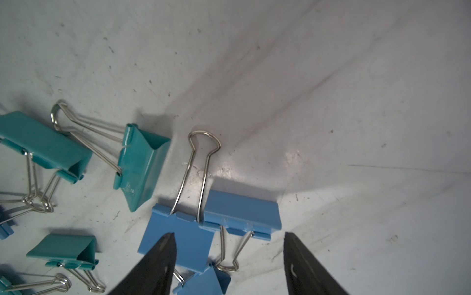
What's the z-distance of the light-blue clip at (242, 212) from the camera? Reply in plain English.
Somewhere near 4 inches.

